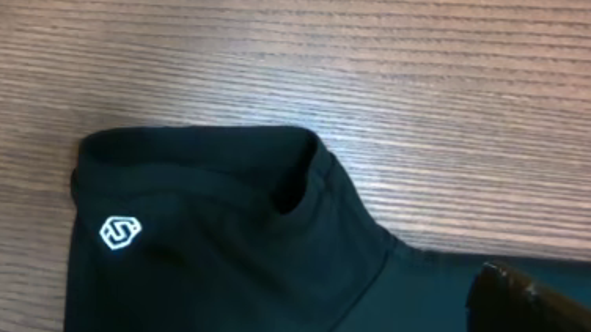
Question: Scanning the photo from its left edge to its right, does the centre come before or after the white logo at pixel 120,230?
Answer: after

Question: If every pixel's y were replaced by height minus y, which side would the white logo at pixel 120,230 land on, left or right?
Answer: left

